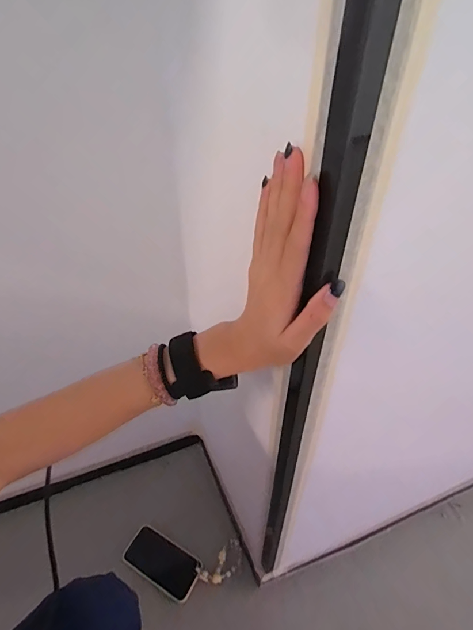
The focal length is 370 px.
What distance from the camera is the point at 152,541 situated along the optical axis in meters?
0.73

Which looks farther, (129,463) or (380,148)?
(129,463)

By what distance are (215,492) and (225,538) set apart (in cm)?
8.8

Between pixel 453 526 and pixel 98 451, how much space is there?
0.77 meters

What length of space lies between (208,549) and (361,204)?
2.404 feet

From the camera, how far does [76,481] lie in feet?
2.65

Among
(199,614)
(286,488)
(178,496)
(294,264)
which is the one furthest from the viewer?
(178,496)

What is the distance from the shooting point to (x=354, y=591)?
2.191 feet

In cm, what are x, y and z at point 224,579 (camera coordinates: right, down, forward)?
(-2.3, 49.1, 68.9)

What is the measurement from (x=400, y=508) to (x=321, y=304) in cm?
70.0

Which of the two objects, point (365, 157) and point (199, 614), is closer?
point (365, 157)

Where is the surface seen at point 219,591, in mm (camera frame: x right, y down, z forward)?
(-31, 506, 678)

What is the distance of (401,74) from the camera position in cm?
18.2

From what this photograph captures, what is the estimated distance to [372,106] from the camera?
18.8cm

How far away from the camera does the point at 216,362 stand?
315 mm

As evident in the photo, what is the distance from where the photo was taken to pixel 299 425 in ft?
1.23

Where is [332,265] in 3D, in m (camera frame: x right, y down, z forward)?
(0.064, -0.033, 0.247)

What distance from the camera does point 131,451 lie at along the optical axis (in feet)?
2.73

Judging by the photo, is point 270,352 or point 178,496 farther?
point 178,496

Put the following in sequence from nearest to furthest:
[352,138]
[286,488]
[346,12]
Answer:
[346,12]
[352,138]
[286,488]

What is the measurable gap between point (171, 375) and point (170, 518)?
578 mm

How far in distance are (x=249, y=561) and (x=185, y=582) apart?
0.404 ft

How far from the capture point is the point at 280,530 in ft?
1.77
